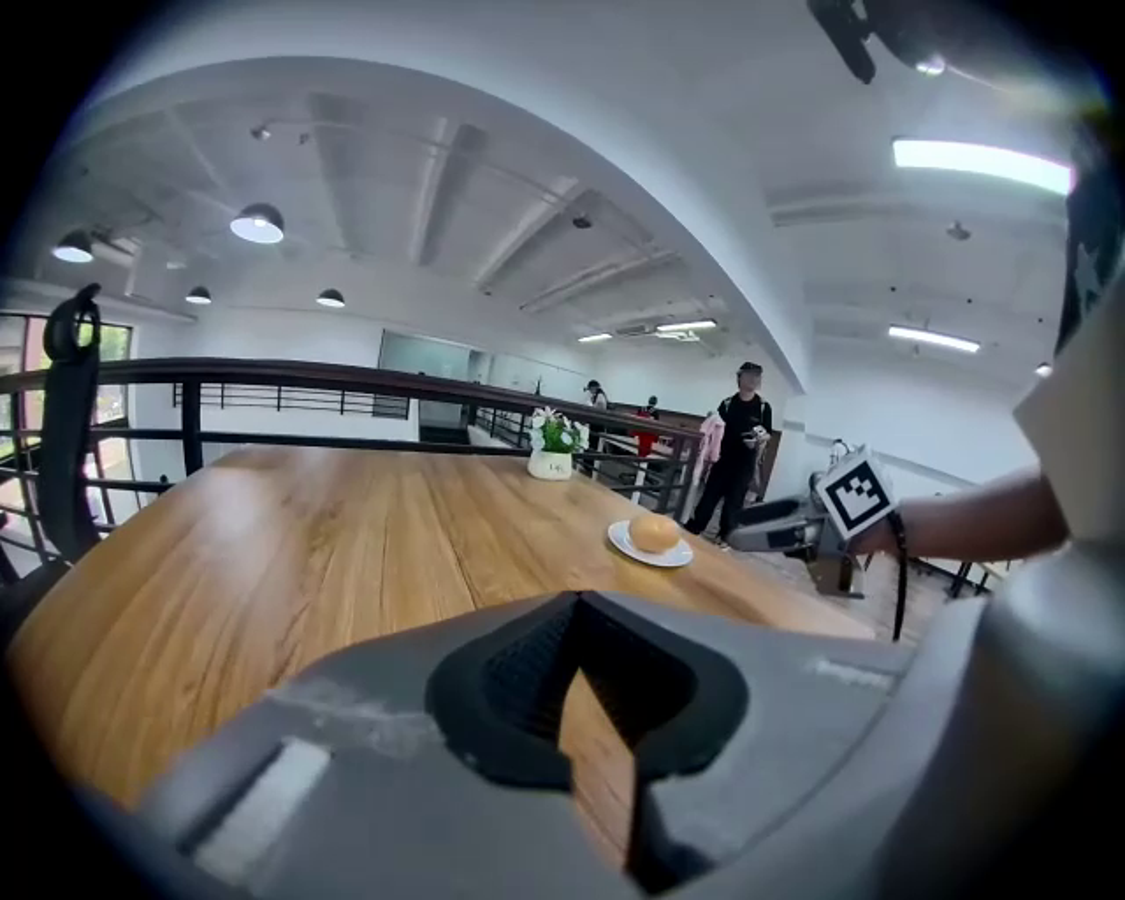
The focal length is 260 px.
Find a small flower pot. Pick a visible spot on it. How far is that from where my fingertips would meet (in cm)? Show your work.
Where the fingertips would meet: pixel (585, 575), depth ≈ 11.0 cm
Small flower pot: pixel (549, 466), depth ≈ 72.1 cm
Ahead = object depth - fingertip depth = 72.1 - 11.0 = 61.1 cm
Right of the fingertips ≈ -5.6 cm
Down from the fingertips ≈ -1.8 cm
Distance = sqrt(ahead^2 + right^2 + down^2) = sqrt(61.1^2 + (-5.6)^2 + (-1.8)^2) = 61.4 cm
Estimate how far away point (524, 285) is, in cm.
497.9
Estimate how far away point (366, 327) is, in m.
4.57
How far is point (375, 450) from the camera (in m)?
0.65
